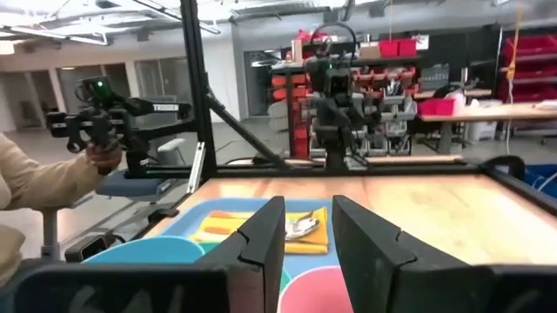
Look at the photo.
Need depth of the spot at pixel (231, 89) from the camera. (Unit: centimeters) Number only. 537
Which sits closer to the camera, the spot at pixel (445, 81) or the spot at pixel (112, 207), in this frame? spot at pixel (112, 207)
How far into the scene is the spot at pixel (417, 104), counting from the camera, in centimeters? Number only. 214
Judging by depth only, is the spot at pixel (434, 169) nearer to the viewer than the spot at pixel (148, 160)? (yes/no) yes
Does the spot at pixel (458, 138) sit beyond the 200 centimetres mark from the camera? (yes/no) yes
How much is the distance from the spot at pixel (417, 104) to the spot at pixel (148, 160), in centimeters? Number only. 198
